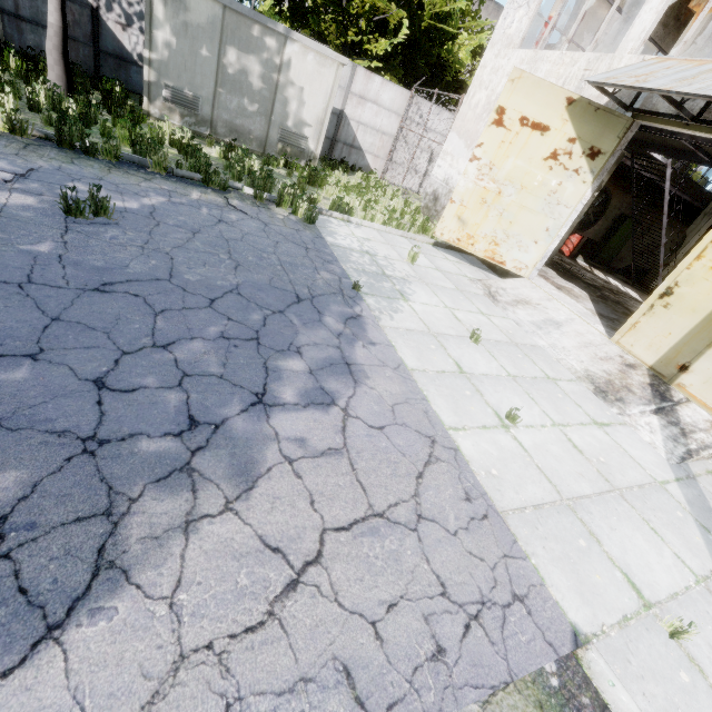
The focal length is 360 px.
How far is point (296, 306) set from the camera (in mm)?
4969

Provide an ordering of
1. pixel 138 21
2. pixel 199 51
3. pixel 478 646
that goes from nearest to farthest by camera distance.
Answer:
1. pixel 478 646
2. pixel 199 51
3. pixel 138 21

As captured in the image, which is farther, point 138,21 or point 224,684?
point 138,21

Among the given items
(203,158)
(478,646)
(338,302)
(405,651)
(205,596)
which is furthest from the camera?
(203,158)

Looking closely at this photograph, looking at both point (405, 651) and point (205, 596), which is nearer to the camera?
point (205, 596)

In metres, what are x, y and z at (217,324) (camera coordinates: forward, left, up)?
(4.03, 1.57, 0.36)

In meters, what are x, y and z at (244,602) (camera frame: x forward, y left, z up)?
(2.07, 0.65, -1.43)

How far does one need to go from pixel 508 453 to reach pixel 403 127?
16.7 m

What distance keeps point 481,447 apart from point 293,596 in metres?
2.55

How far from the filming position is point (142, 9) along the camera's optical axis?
38.4 feet

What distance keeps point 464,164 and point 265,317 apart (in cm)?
1099

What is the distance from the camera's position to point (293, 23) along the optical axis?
1531cm

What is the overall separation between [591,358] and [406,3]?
50.0ft

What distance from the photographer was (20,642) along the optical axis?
1645 millimetres

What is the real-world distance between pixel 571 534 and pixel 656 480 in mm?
2348

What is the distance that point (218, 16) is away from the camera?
9727 millimetres

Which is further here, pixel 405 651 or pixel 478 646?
pixel 478 646

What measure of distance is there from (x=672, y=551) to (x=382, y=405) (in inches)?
133

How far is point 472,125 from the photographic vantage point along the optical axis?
12008 mm

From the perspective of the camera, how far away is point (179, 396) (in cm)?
305

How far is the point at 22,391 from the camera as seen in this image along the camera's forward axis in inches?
102

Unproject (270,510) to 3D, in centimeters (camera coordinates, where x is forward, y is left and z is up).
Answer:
(255, 61, -111)

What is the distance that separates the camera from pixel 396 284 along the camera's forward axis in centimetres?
705
